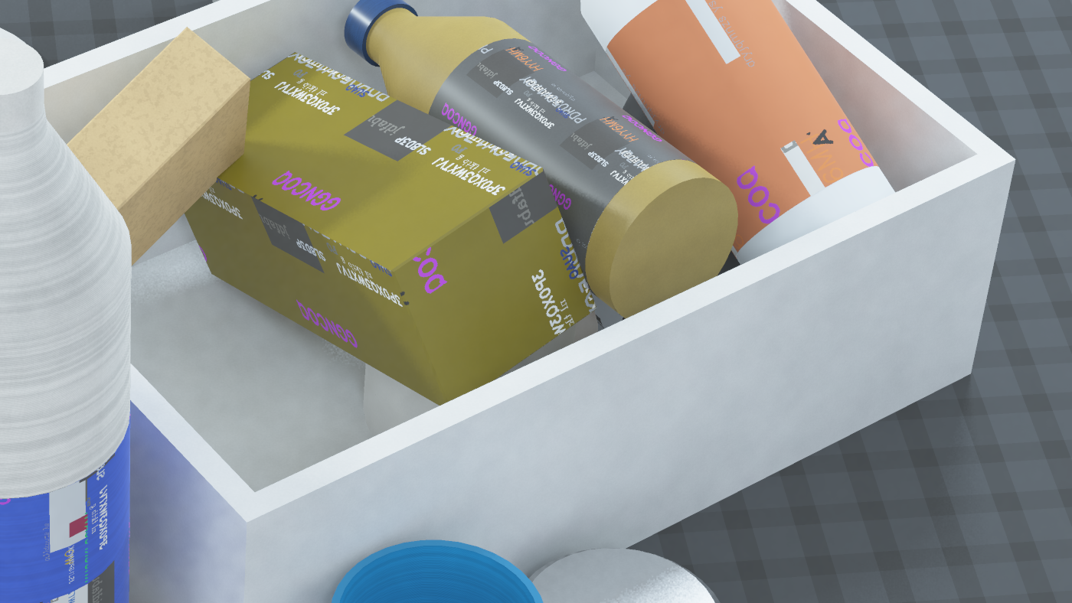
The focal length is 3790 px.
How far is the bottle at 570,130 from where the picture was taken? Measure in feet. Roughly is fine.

5 feet.

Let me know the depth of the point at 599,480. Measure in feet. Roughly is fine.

Its depth is about 5 feet.

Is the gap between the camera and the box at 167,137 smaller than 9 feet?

Yes.

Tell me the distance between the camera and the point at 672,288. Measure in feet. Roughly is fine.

It's 5 feet away.

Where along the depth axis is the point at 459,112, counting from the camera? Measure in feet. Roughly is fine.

Looks like 5 feet.

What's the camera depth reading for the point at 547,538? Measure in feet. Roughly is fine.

I'd estimate 5 feet.

